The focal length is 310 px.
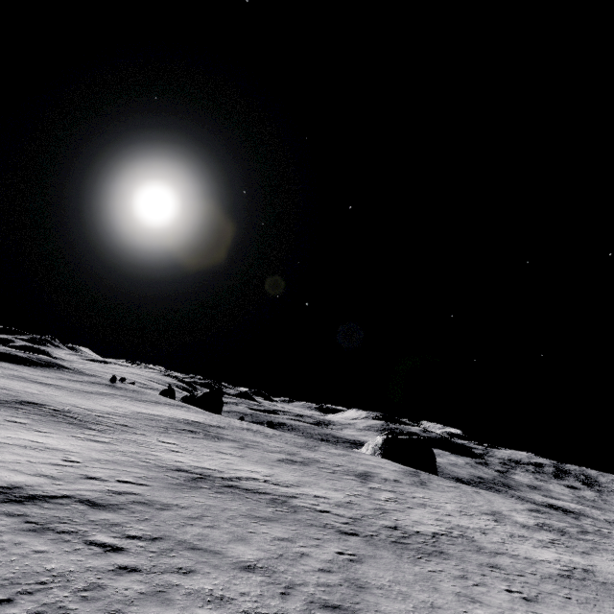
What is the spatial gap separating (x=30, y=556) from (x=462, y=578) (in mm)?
13933

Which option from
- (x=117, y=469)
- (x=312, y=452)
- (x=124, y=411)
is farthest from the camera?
(x=312, y=452)

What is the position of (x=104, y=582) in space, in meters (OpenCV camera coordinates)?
(-4.41, 5.99, 6.67)

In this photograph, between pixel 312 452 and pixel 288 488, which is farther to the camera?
pixel 312 452

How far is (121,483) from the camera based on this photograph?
13.2 metres

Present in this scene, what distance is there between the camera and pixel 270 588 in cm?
799

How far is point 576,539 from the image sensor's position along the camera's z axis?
23.4 metres

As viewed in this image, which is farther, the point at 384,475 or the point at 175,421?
the point at 175,421

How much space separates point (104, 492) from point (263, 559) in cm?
679

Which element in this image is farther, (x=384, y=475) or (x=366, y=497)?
(x=384, y=475)

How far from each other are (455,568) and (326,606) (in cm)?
790

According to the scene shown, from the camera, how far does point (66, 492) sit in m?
10.9

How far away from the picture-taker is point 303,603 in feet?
25.2

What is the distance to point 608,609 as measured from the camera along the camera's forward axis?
39.5ft

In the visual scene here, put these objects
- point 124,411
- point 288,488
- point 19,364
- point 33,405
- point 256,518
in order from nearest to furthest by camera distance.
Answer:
point 256,518
point 288,488
point 33,405
point 124,411
point 19,364

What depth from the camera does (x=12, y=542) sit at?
24.0 ft

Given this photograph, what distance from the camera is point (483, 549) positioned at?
16.1m

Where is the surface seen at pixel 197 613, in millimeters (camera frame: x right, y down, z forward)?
(-2301, 6420, 6430)

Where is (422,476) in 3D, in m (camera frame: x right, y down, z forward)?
(15.33, 22.46, 40.72)

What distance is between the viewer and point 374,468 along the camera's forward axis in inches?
1502

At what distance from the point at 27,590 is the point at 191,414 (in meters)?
47.6

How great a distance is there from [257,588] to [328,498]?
12.5 meters

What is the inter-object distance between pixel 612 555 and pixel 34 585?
105 ft
